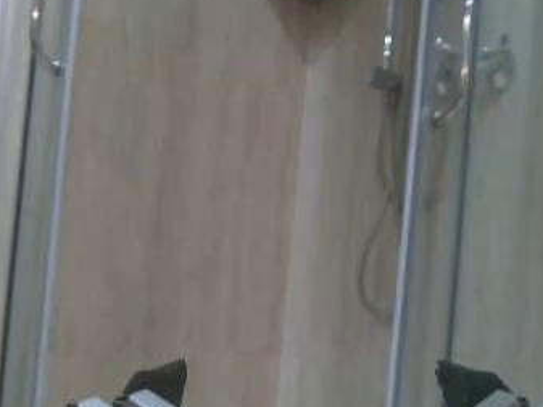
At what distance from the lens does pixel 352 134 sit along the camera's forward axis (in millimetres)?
1418

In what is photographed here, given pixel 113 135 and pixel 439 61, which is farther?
pixel 113 135

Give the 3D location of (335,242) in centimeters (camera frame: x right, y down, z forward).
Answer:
(17.2, 7.6, 141.1)

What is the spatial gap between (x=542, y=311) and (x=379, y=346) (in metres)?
0.40

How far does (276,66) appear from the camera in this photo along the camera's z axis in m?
1.54

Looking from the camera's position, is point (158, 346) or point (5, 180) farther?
point (158, 346)

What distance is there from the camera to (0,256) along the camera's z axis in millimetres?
1094

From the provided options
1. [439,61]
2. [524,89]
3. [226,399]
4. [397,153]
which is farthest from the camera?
[226,399]

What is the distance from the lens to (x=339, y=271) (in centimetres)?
139.2

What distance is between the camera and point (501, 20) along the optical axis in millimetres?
1106

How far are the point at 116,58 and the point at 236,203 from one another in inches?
16.80

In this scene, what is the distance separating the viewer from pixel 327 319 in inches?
55.18

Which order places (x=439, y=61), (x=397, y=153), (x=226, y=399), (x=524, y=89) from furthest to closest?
(x=226, y=399) → (x=397, y=153) → (x=524, y=89) → (x=439, y=61)

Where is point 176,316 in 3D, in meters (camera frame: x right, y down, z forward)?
(-0.247, 0.219, 1.381)

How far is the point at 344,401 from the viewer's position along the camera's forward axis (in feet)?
4.34

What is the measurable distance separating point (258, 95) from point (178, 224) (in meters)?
0.37

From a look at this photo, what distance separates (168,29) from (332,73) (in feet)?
1.53

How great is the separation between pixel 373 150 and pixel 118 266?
670mm

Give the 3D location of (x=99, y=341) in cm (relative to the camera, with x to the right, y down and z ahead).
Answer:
(-41.0, 24.6, 126.5)

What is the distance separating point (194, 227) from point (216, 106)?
25.3 centimetres

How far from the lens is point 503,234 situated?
1.05 m

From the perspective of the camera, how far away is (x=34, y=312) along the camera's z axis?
2.520 feet

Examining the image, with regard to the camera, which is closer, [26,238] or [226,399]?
[26,238]
